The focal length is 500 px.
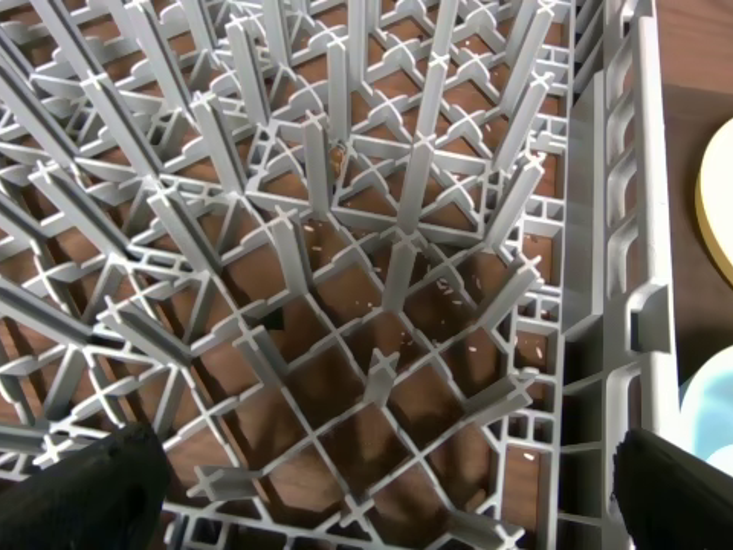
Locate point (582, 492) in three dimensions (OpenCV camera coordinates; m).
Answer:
(0.102, 0.102, 0.227)

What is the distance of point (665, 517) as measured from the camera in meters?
0.08

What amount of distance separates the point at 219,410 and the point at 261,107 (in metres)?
0.18

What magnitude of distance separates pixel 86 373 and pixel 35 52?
9.47 inches

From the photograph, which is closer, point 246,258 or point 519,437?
point 519,437

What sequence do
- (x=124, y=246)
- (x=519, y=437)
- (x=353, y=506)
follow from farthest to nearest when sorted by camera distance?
(x=124, y=246), (x=519, y=437), (x=353, y=506)

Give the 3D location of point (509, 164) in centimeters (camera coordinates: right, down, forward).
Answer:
(8.9, -6.9, 30.6)

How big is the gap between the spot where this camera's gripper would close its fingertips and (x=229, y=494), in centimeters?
12.4

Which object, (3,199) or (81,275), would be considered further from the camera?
(81,275)

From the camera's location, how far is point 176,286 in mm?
281

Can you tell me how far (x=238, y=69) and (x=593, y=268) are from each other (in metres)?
0.22

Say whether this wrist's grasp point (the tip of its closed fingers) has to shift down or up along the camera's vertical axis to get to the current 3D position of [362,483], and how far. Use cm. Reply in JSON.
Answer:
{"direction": "down", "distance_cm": 7.3}

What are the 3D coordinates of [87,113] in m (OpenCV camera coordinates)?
(-0.177, -0.103, 0.322)

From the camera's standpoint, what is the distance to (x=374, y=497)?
0.25 metres

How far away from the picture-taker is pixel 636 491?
0.09 metres

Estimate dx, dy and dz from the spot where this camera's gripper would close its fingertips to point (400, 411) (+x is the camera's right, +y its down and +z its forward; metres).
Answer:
(0.015, 0.040, 0.174)

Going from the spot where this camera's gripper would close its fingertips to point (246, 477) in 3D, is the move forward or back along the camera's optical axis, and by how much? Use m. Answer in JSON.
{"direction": "forward", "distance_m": 0.133}

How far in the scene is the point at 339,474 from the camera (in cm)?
25.2

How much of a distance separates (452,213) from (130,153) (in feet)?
0.62

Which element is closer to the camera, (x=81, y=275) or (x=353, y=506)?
(x=353, y=506)

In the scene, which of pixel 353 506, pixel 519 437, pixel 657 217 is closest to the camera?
pixel 657 217

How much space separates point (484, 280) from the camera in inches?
11.74

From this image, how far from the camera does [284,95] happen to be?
0.34 m

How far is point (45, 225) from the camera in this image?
29.2cm

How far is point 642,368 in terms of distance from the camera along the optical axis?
192 mm

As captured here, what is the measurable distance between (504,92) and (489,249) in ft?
0.36

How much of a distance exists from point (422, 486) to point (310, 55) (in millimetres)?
290
